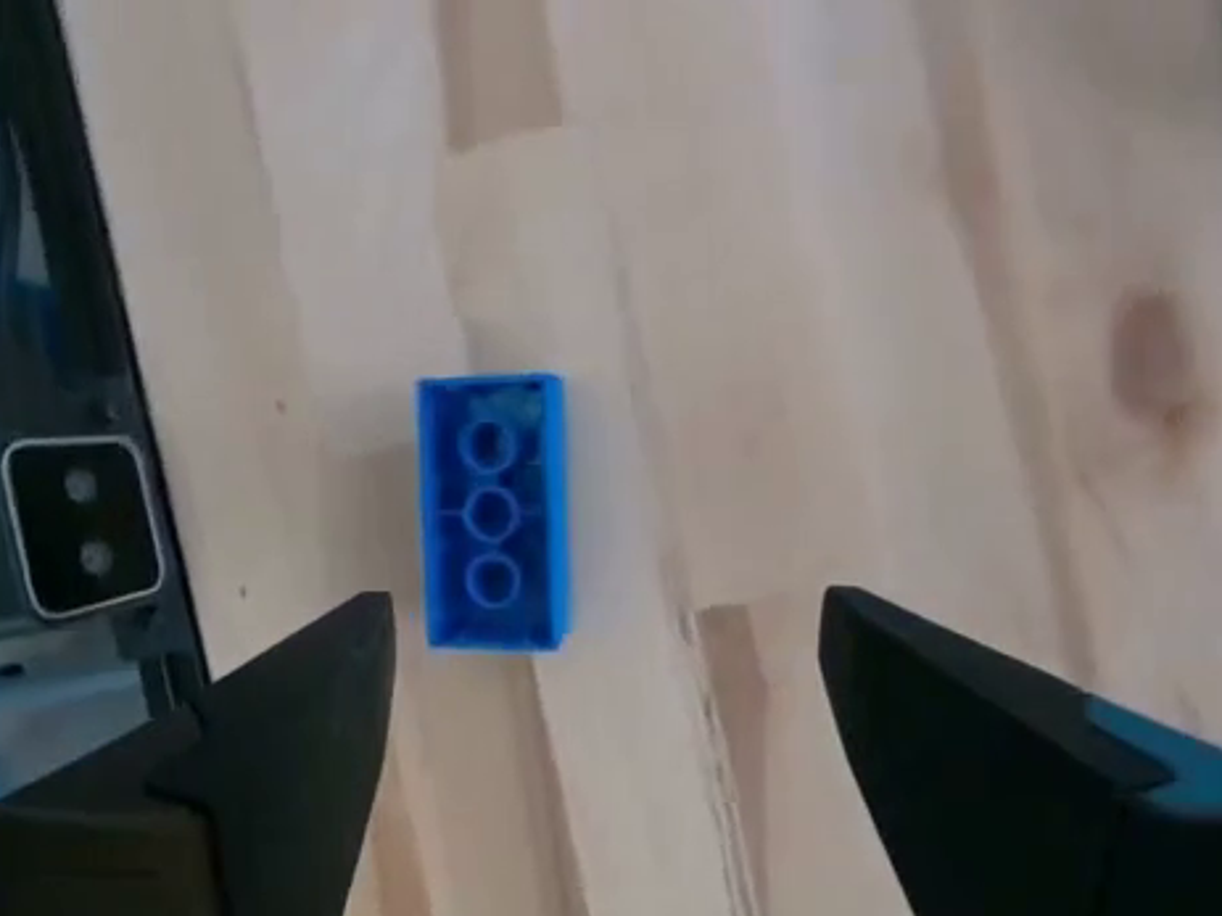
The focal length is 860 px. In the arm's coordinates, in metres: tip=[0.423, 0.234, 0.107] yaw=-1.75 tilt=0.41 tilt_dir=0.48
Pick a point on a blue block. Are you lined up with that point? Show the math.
Blue block: pixel (494, 418)
Going straight down, the gripper lands at: (691, 537)
Offset right in the image: about -0.044 m
Offset up in the image: about 0.029 m
Image right, in the arm's axes = (cos(yaw), sin(yaw)) = (cos(-1.75), sin(-1.75)) = (-0.178, -0.984)
Image up, in the arm's axes = (-sin(yaw), cos(yaw)) = (0.984, -0.178)
Move = offset right * image right + offset up * image up = -0.044 * (-0.178, -0.984) + 0.029 * (0.984, -0.178) = (0.036, 0.038) m
Goal = tip + move = (0.423, 0.234) + (0.036, 0.038) = (0.459, 0.272) m
Distance to move = sqrt(0.036^2 + 0.038^2) = 0.052 m
Lined up (within 0.02 m)? 0.052 >= 0.02, so no
